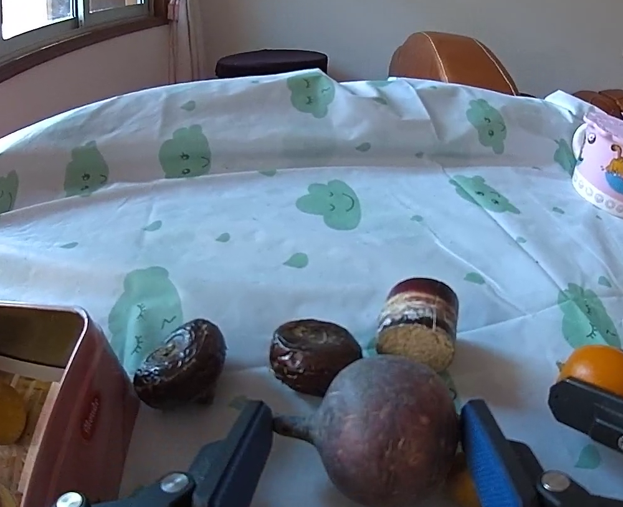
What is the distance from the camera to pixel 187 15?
179.3cm

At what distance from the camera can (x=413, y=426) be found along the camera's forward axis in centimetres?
9.1

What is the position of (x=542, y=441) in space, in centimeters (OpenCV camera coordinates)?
(9.5, 7.6, 12.2)

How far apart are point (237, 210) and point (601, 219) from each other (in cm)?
32.3

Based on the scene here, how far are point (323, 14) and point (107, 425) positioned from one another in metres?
2.45

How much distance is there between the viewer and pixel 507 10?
179.9cm

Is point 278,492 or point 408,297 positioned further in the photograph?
point 408,297

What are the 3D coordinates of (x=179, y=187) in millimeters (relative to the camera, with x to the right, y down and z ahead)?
(-104, -54, 285)

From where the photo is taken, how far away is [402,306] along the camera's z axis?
0.15 meters

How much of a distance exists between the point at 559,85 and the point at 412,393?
2773mm

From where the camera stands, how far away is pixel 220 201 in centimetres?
26.7

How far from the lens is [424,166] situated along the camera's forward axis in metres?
0.32

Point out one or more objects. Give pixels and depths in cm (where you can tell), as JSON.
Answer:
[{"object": "small yellow-brown round fruit", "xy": [0, 414]}, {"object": "big brown round fruit", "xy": [386, 433], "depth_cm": 9.0}, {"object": "tin box", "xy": [90, 383], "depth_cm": 10.8}, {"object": "cut dark-skinned chunk", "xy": [420, 323], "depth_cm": 13.8}]

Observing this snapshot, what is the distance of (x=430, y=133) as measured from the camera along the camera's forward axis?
1.080 feet

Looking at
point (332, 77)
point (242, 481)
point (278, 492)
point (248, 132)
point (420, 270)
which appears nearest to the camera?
point (242, 481)

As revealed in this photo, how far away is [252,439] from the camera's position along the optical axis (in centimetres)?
9.2

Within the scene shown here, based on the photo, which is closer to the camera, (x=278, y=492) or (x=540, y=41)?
(x=278, y=492)

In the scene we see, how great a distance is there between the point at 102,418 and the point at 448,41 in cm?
149.9
